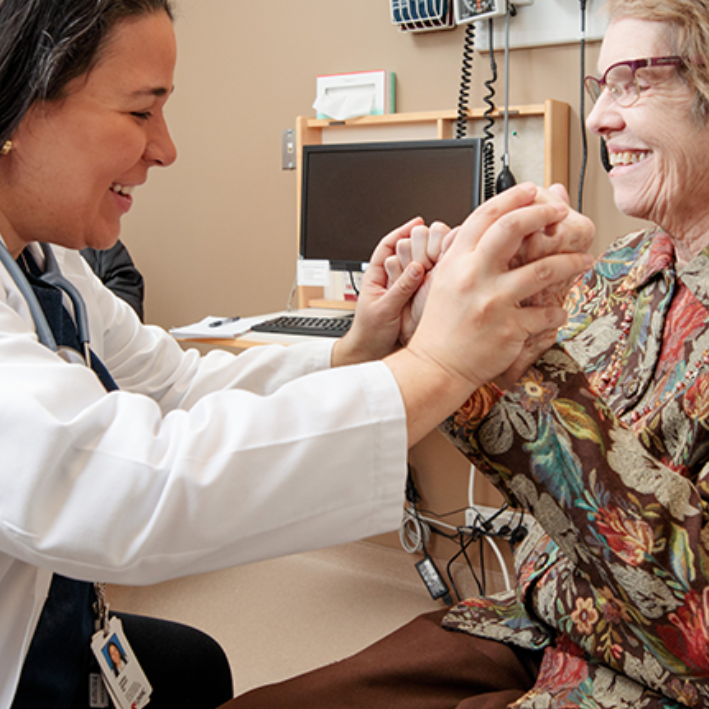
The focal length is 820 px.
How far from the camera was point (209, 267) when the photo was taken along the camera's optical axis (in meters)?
3.22

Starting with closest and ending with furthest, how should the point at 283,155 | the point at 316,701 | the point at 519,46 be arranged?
the point at 316,701 < the point at 519,46 < the point at 283,155

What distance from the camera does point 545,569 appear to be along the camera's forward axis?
42.4 inches

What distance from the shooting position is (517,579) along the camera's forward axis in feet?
3.74

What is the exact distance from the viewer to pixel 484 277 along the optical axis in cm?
75

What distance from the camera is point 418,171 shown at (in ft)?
8.01

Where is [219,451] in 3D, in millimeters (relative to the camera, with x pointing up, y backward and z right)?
(-79, -678, -110)

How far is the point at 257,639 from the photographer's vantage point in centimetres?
235

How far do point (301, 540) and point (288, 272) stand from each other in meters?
2.38

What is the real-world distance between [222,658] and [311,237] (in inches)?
62.6

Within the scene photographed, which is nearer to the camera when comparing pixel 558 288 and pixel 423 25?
pixel 558 288

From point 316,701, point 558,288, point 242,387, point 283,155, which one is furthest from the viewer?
point 283,155

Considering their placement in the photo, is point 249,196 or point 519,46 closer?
point 519,46

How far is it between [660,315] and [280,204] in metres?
2.07

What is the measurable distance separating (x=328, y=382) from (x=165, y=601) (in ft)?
6.63

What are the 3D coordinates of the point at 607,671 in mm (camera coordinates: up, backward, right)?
(-366, -963, 293)

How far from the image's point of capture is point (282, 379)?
4.17ft

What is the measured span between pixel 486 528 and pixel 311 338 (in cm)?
89

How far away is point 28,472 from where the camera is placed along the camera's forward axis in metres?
0.62

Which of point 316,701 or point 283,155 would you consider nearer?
point 316,701

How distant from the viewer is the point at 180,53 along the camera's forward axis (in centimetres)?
311

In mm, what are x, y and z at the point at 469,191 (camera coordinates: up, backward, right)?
(472, -2378, 334)

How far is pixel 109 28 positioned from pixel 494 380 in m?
0.58
